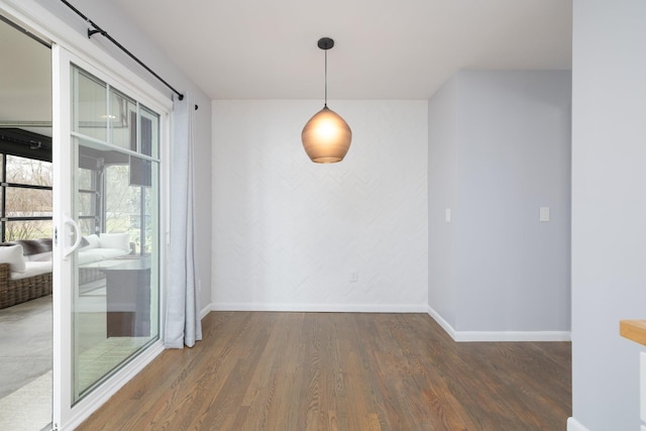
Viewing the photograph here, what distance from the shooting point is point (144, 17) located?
2352 mm

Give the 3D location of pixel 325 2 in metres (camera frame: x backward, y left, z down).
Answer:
(-2.18, -0.02, -1.40)

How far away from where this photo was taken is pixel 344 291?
13.3ft

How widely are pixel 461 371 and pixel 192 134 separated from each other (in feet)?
10.0

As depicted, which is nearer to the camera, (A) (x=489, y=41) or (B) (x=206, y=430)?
(B) (x=206, y=430)

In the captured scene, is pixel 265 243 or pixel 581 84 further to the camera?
pixel 265 243

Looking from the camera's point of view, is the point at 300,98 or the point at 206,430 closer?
the point at 206,430

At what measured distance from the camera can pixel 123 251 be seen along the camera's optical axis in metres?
2.44

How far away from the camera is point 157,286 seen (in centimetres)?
292

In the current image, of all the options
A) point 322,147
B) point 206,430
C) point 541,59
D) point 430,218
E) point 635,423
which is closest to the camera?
point 635,423

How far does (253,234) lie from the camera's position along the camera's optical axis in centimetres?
406

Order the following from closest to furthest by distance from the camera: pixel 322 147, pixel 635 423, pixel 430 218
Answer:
1. pixel 635 423
2. pixel 322 147
3. pixel 430 218

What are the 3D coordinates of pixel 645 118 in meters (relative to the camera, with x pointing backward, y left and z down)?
(-1.39, -1.35, -0.40)

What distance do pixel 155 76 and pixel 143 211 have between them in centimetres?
107

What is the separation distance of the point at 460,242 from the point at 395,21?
1.99 meters

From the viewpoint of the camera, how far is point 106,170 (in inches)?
87.8

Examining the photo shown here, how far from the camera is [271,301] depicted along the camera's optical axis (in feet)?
13.3

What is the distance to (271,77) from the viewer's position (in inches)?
133

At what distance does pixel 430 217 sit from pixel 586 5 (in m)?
2.52

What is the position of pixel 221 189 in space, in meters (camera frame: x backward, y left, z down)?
(-4.09, 1.24, -0.32)

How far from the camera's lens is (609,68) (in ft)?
5.10

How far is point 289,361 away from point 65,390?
4.72ft

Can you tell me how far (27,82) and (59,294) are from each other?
3.15 m
